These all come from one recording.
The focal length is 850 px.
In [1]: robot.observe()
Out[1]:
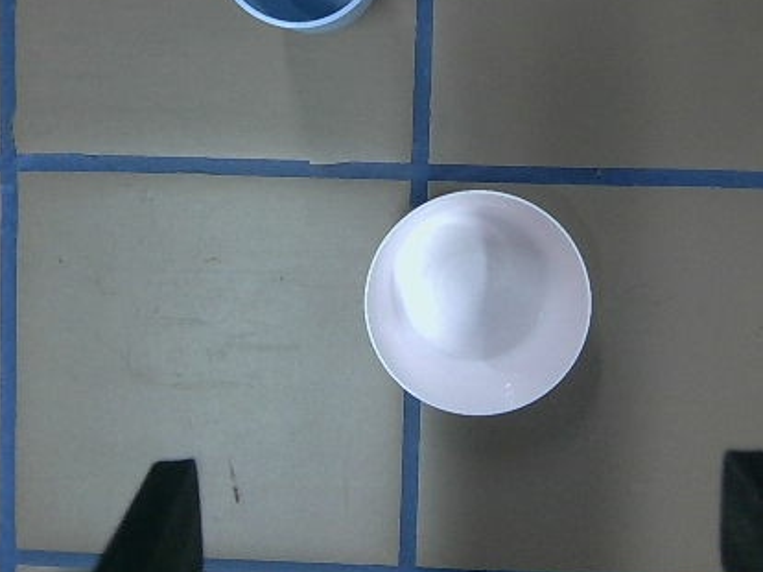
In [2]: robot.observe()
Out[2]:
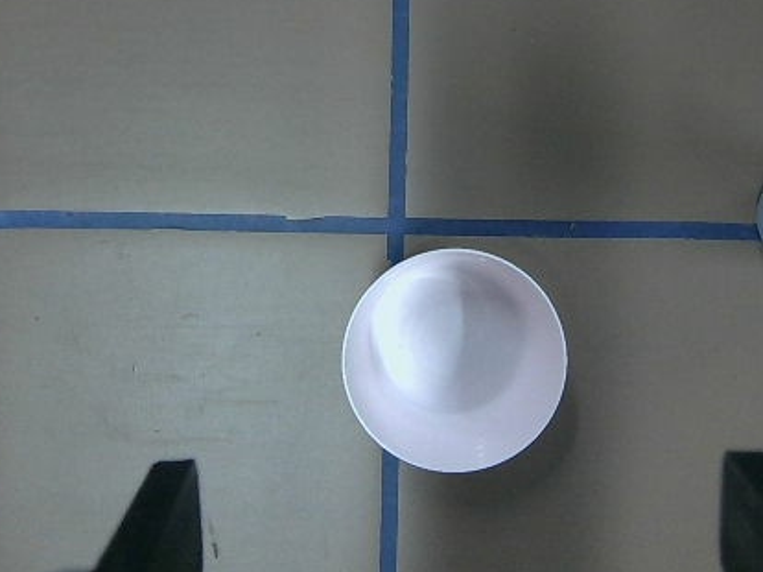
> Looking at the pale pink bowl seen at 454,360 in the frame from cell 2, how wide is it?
4.7 inches
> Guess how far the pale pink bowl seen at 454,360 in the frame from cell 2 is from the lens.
19.1 inches
